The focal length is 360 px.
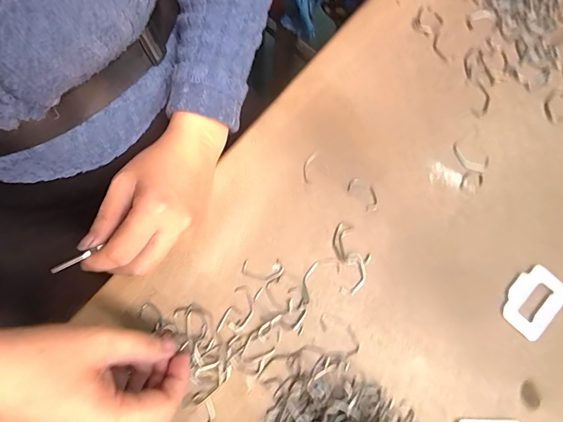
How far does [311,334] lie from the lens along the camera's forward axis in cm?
29.9

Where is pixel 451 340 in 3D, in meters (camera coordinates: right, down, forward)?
(0.140, 0.107, 0.310)

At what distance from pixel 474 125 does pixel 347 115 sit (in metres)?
0.12

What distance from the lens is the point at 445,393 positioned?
30.1 cm

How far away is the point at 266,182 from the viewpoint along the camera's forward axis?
318mm

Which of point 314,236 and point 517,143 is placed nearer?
point 314,236

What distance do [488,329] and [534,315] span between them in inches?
1.66

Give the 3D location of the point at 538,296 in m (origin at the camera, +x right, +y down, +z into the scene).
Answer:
(0.216, 0.072, 0.321)

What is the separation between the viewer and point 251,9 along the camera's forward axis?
0.29 m

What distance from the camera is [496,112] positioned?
0.35 meters

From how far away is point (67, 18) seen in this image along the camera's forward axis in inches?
6.41

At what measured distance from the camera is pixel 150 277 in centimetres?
29.7

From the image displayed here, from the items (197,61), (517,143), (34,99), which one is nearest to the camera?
(34,99)

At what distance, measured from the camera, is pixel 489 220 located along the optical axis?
13.09 inches

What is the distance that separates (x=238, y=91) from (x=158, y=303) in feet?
0.61

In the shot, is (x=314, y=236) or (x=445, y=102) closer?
(x=314, y=236)

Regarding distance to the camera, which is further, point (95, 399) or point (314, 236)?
point (314, 236)

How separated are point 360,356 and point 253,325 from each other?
91mm

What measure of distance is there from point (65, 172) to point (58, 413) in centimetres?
19.0

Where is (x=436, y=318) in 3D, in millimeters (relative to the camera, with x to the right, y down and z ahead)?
(128, 90, 312)

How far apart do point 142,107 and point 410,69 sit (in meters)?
0.25

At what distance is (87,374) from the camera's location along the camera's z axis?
19.5cm

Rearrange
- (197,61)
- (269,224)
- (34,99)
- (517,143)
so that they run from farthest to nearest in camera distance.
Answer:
(517,143) → (269,224) → (197,61) → (34,99)
